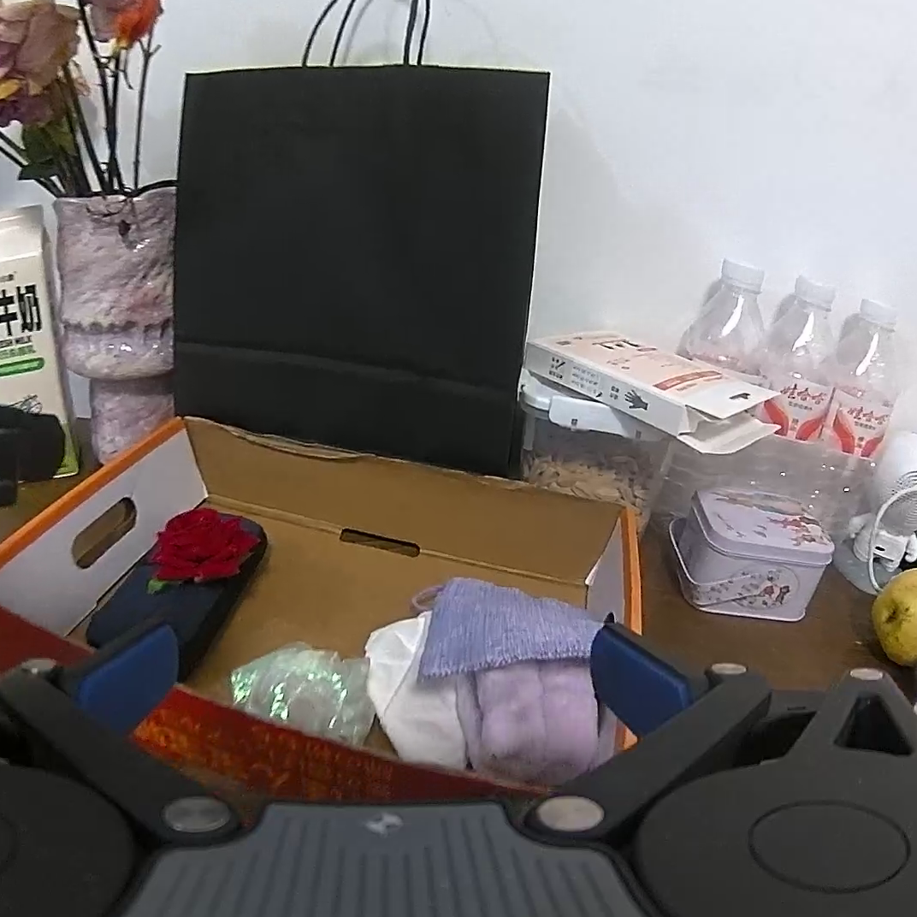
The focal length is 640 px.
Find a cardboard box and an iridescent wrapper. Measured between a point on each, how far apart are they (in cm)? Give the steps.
Cardboard box: at (411, 494), depth ≈ 42.7 cm
Iridescent wrapper: at (299, 687), depth ≈ 26.4 cm
Difference across the image ≈ 9.6 cm
Depth difference = 42.7 − 26.4 = 16.3 cm
Straight-line distance = √(difference across the image² + depth difference²) = √(9.6² + 16.3²) = 18.9 cm
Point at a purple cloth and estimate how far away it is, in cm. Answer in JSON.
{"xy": [509, 631], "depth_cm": 29.0}
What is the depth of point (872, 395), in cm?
37.6
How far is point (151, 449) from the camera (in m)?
0.422
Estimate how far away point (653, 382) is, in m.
0.356
